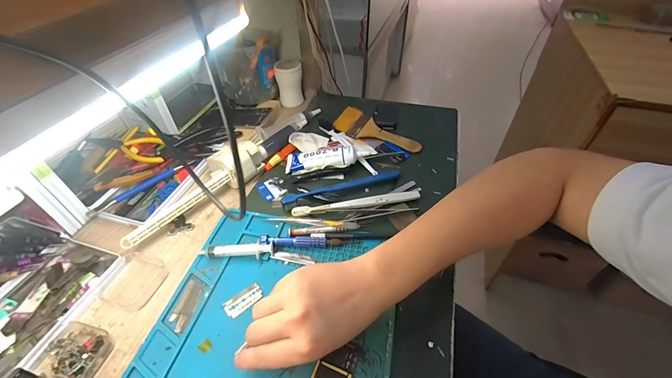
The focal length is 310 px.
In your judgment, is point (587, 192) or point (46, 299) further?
point (46, 299)

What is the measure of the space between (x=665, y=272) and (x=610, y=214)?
5.2 centimetres

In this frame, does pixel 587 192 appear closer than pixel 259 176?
Yes

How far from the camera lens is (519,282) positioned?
3.522ft

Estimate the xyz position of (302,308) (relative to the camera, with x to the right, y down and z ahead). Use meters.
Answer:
(-0.027, 0.097, 0.248)

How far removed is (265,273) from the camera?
1.209 feet

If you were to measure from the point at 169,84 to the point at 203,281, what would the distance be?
1.617 feet

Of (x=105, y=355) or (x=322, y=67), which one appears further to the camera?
(x=322, y=67)

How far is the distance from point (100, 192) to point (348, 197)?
0.366 meters

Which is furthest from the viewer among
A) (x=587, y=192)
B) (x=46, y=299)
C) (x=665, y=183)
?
(x=46, y=299)

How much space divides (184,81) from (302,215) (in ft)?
1.573

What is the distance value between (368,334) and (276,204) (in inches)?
8.64

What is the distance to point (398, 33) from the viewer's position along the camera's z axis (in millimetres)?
1957

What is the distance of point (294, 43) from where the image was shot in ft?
1.953

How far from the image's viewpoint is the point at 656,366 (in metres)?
0.827

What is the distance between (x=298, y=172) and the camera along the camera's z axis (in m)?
0.488

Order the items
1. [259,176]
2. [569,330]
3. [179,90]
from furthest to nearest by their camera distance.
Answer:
[569,330], [179,90], [259,176]

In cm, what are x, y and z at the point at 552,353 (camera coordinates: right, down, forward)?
(68.3, 51.9, 96.8)

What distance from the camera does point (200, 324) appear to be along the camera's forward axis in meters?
0.325

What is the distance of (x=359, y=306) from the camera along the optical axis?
0.270 m

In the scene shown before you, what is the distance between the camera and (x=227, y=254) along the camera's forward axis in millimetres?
376

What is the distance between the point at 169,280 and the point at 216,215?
10.5cm

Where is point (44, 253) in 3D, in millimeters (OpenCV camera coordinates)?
(-356, 78, 374)
